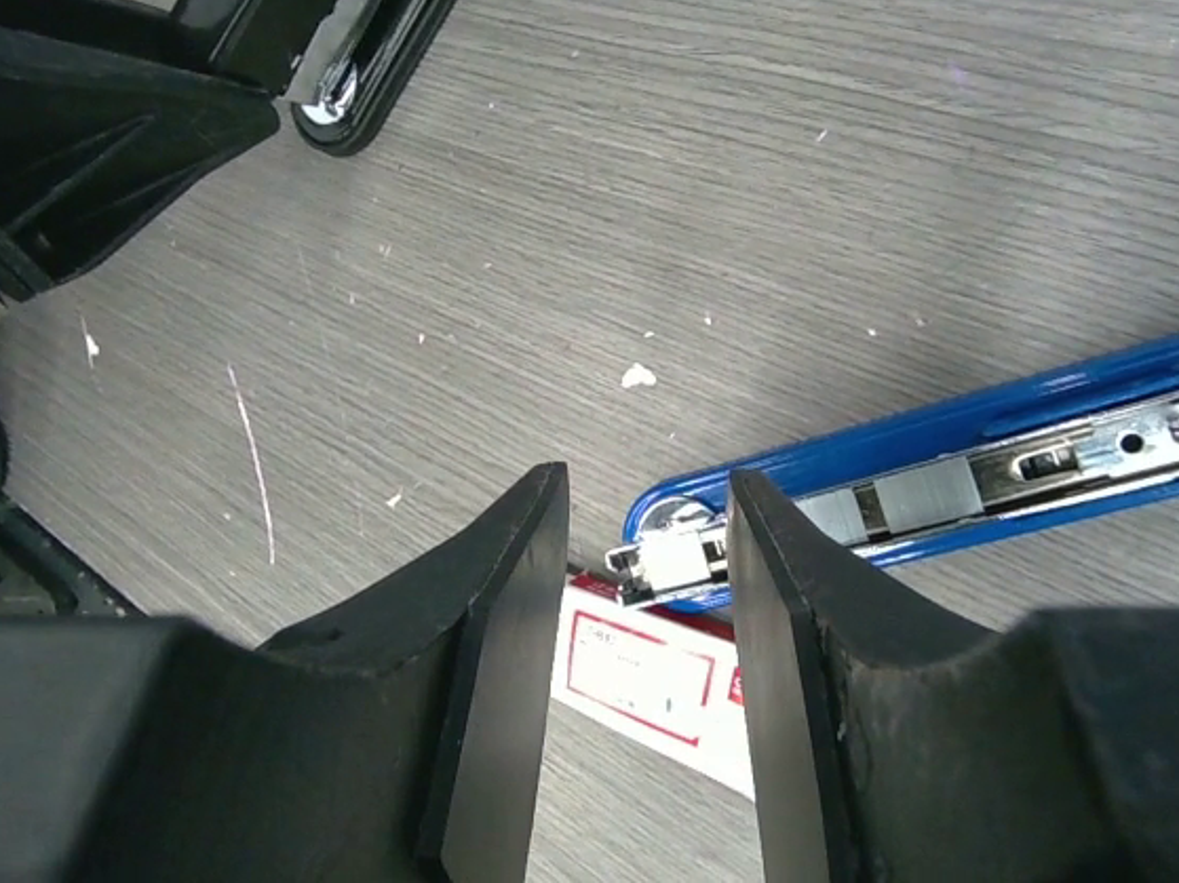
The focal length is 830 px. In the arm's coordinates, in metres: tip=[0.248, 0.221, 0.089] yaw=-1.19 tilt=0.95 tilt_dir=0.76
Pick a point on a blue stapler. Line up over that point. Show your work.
Blue stapler: pixel (1171, 418)
Going straight down, the gripper lands at: (783, 451)
Offset right in the image ≈ 0.085 m
Offset up in the image ≈ 0.011 m
Image right, in the arm's axes = (cos(yaw), sin(yaw)) = (cos(-1.19), sin(-1.19)) = (0.372, -0.928)
Image up, in the arm's axes = (-sin(yaw), cos(yaw)) = (0.928, 0.372)
Move = offset right × image right + offset up × image up = 0.085 × (0.372, -0.928) + 0.011 × (0.928, 0.372) = (0.042, -0.075) m
Target = tip + move = (0.248, 0.221) + (0.042, -0.075) = (0.290, 0.146) m
Length of the move = √(0.042² + (-0.075)²) = 0.086 m
Lined up to begin with (within 0.02 m)? 0.086 ≥ 0.02, so no
